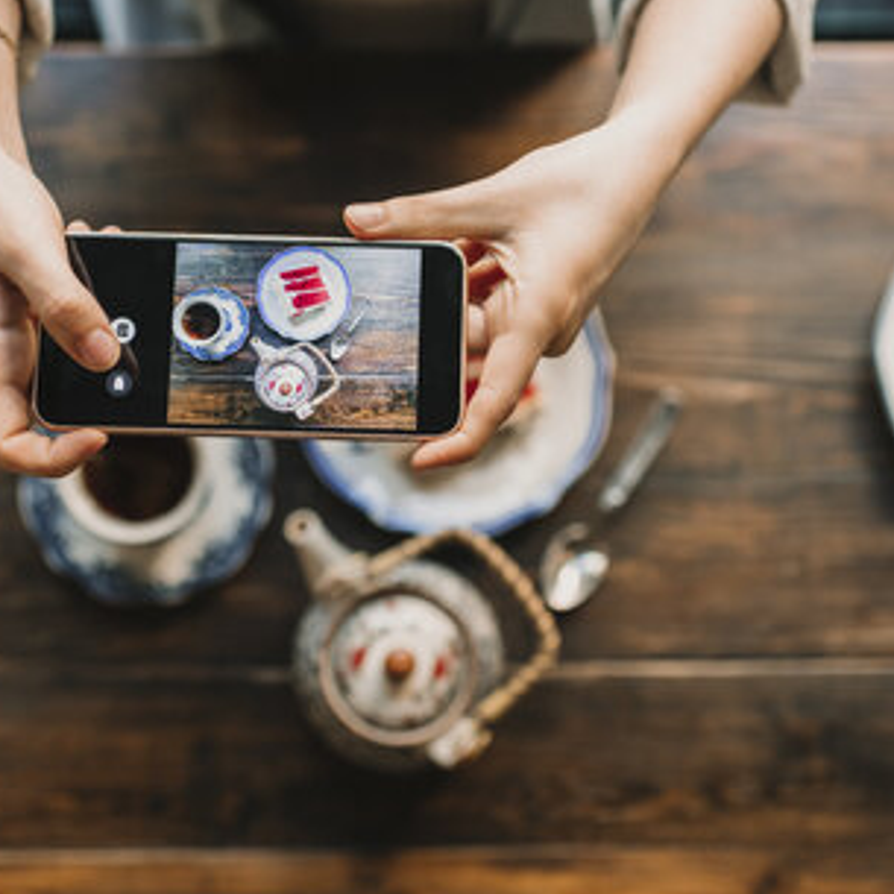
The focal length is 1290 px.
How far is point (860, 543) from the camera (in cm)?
69.3
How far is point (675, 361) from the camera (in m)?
0.710
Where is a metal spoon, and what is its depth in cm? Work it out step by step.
Position in the image: (575, 537)
Opposite edges: (549, 608), (675, 391)
Size in pixels = √((675 - 549)² + (608 - 391)²) = 251 px
Actual size ≈ 13.3 cm
Depth = focal length · actual size / size in pixels = 1290 · 13.3 / 251 = 68.4 cm
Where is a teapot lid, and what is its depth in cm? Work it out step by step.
Position in the image: (400, 663)
Opposite edges: (326, 646), (473, 684)
Size in pixels = √((473 - 326)² + (684 - 646)²) = 152 px
Actual size ≈ 7.4 cm
Depth = focal length · actual size / size in pixels = 1290 · 7.4 / 152 = 62.8 cm
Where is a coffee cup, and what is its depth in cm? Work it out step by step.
Position in the image: (139, 490)
Opposite edges: (65, 508), (209, 470)
Size in pixels = √((209 - 65)² + (508 - 470)²) = 149 px
Actual size ≈ 7.4 cm
Depth = focal length · actual size / size in pixels = 1290 · 7.4 / 149 = 64.1 cm
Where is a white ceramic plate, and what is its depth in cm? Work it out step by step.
Position in the image: (499, 467)
Opposite edges: (359, 508), (608, 405)
Size in pixels = √((608 - 359)² + (508 - 405)²) = 269 px
Actual size ≈ 14.2 cm
Depth = focal length · actual size / size in pixels = 1290 · 14.2 / 269 = 68.1 cm
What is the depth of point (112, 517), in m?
0.643
